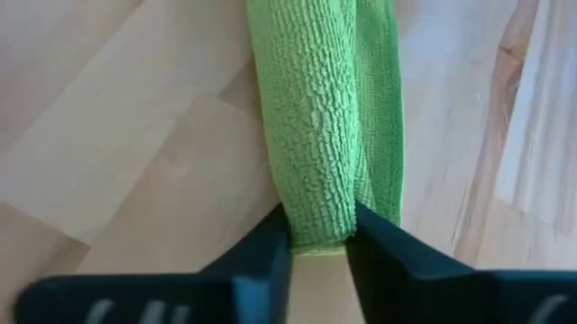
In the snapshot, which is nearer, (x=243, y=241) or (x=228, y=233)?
(x=243, y=241)

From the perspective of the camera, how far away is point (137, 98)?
0.325 feet

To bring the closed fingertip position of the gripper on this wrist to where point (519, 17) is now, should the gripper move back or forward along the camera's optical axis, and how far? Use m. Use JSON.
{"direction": "forward", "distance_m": 0.029}

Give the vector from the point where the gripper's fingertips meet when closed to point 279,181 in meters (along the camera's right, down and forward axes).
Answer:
(-0.015, -0.012, -0.007)

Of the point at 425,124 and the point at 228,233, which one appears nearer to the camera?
the point at 228,233

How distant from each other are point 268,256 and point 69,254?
0.209ft

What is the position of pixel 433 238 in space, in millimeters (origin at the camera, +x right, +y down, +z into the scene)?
(51, 27, 106)

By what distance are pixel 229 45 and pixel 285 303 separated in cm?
9.2

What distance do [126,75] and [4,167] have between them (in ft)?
0.148

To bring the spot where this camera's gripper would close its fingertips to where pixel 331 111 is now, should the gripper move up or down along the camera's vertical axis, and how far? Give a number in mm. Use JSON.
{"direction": "up", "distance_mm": 37}

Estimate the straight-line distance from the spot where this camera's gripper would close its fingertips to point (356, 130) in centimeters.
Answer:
3.4

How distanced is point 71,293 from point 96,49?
0.095 metres

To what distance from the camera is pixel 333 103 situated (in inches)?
4.02

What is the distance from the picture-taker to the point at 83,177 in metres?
0.090

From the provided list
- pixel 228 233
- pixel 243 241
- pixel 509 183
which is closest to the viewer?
pixel 243 241

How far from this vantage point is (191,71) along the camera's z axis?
105mm

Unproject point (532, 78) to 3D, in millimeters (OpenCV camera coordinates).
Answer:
(109, -38, 131)

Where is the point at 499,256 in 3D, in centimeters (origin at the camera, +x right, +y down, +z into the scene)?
(7.7, 3.5, 10.8)

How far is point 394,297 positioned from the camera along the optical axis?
0.213ft

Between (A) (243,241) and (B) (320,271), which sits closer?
(A) (243,241)

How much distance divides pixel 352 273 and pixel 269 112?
0.062 meters

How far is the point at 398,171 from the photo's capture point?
11.5 centimetres

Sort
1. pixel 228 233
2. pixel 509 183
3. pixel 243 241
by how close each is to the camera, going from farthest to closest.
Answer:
pixel 509 183 > pixel 228 233 > pixel 243 241

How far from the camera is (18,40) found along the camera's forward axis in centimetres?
9.7

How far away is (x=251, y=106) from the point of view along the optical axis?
110 mm

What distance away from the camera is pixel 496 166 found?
11.7cm
